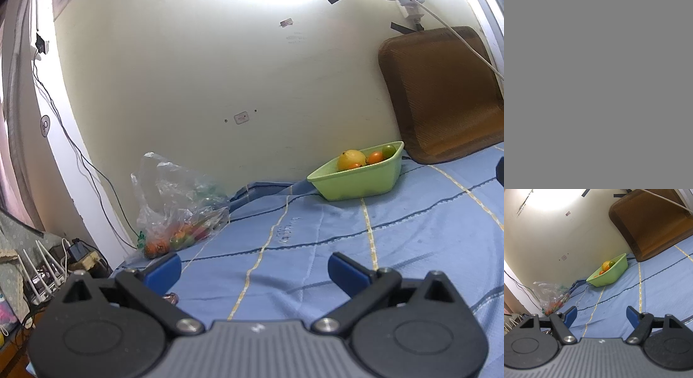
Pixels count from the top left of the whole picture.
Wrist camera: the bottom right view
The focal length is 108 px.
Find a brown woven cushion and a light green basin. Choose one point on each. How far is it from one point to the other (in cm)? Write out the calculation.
Brown woven cushion: pixel (654, 222), depth ~ 38.1 cm
Light green basin: pixel (611, 276), depth ~ 38.0 cm
Difference in the image plane ~ 31.5 cm
Depth difference = 38.1 - 38.0 = 0.1 cm
Distance = sqrt(difference in the image plane**2 + depth difference**2) = sqrt(31.5**2 + 0.1**2) = 31.5 cm
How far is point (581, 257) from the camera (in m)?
0.57
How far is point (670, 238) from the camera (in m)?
0.34
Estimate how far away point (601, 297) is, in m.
0.36
